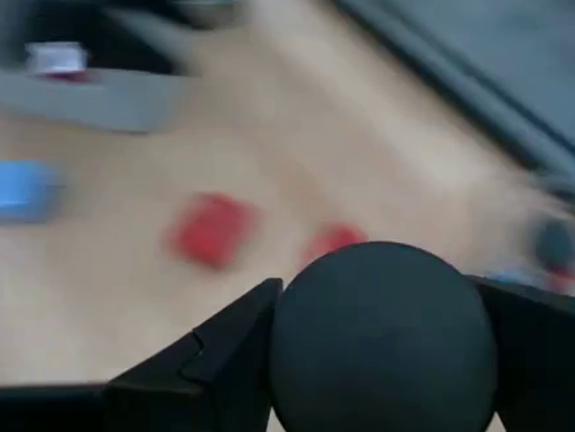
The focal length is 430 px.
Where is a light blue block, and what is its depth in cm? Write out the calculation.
Location: (5, 189)
Endpoints: (2, 161), (2, 221)
Apparent span = 221 - 161 = 60 px
True span ≈ 5.0 cm
Depth = focal length * true span / apparent span = 430 * 5.0 / 60 = 35.8 cm
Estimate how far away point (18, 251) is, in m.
0.338
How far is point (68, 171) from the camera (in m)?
0.382
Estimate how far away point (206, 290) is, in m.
0.343
